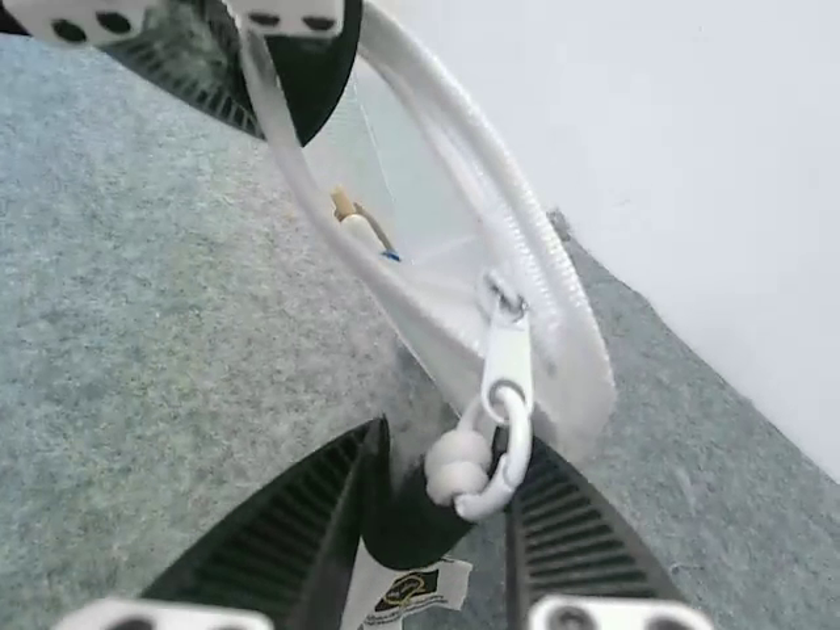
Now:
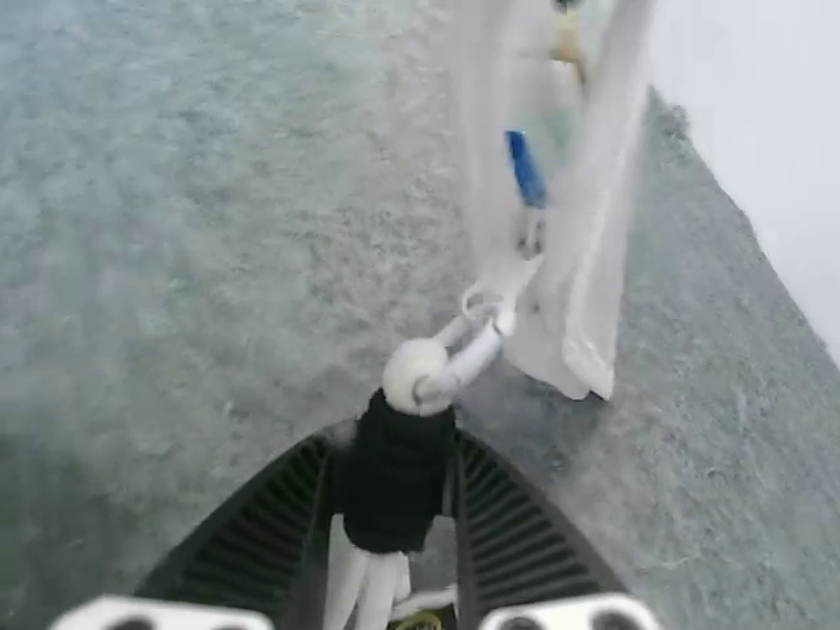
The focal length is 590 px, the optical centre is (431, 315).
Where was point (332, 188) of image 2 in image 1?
[216, 355]
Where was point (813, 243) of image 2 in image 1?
[711, 311]
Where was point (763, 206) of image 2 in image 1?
[656, 286]
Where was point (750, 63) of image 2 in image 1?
[606, 164]
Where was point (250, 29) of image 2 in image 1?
[118, 220]
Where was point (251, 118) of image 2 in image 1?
[122, 304]
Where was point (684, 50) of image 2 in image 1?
[548, 164]
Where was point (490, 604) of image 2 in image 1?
on the gripper
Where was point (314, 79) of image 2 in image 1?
[189, 254]
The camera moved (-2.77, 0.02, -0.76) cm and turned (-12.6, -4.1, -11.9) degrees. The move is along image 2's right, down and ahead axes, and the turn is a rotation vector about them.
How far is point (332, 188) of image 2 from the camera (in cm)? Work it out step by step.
In image 1: (216, 355)
Lens distortion: small
With the camera's turn undone = (216, 355) rotated by (12.6, 4.1, 11.9) degrees = (269, 185)
Parallax in x = 269 − 332 = -63 px
Pixels from centre = 269 − 431 = -162 px
Depth = (focal length × move right − pixels from centre × move ahead) ÷ parallax = (590 × (-2.77) − (-162) × (-0.76)) ÷ (-63) = (-1634.3 − 123.12) ÷ (-63) = -1757.42 ÷ (-63) = 27.9 cm
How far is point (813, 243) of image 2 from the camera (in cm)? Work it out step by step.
In image 1: (711, 311)
Lens distortion: small
With the camera's turn undone = (711, 311) rotated by (12.6, 4.1, 11.9) degrees = (778, 244)
Parallax in x = 778 − 813 = -35 px
Pixels from centre = 778 − 431 = 347 px
Depth = (focal length × move right − pixels from centre × move ahead) ÷ parallax = (590 × (-2.77) − 347 × (-0.76)) ÷ (-35) = (-1634.3 − (-263.72)) ÷ (-35) = -1370.58 ÷ (-35) = 39.2 cm
